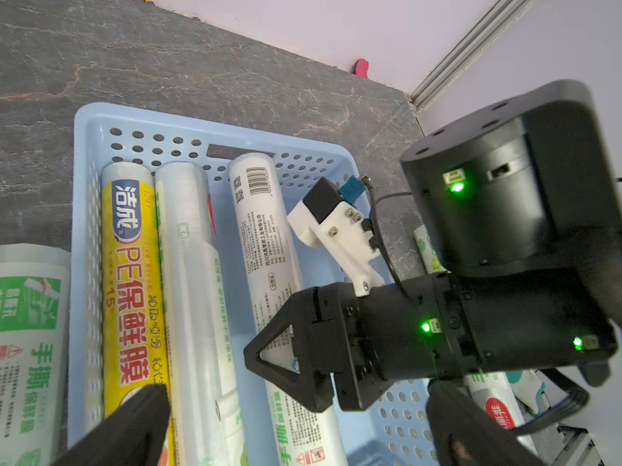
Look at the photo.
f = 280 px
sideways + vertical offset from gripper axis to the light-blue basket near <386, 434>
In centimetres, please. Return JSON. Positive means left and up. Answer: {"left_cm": -9.6, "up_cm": -19.9}
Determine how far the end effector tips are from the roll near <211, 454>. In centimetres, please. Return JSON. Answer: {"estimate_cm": 13.1}
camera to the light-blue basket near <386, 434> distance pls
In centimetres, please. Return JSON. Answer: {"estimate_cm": 27.8}
